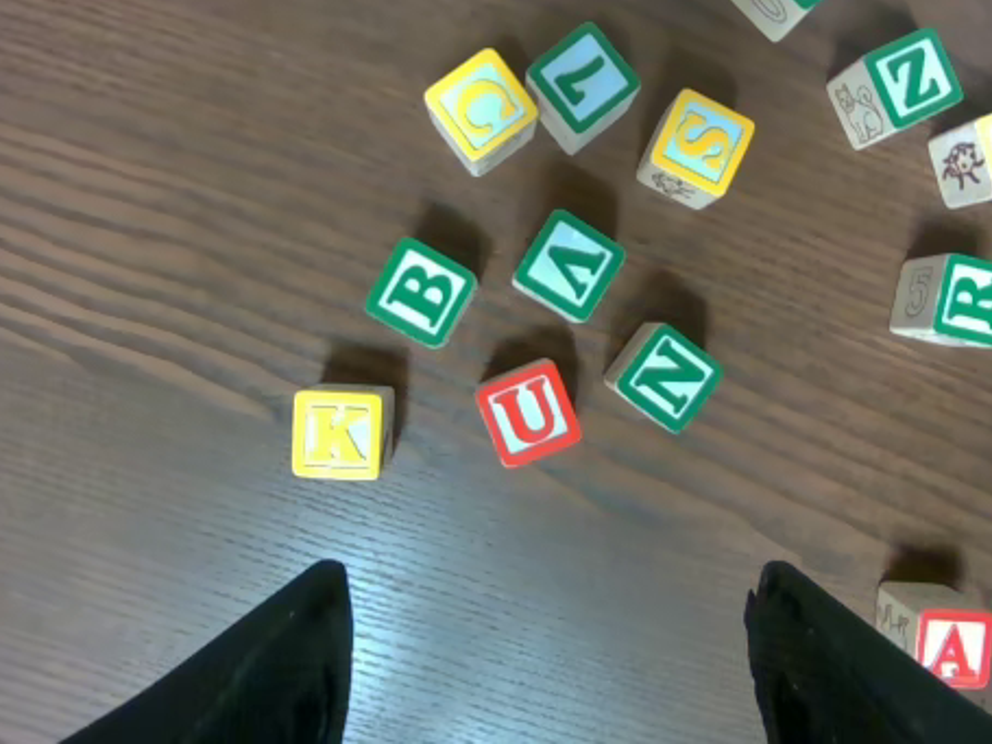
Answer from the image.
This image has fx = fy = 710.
(1) You're looking through the wrist camera. How would you move to aim straight at the green I-like block?
Solution: right: 1.3 cm / up: 4.8 cm
(2) Along the direction of approach, how far does the green I-like block lie ahead of the tips?
Solution: about 19.2 cm
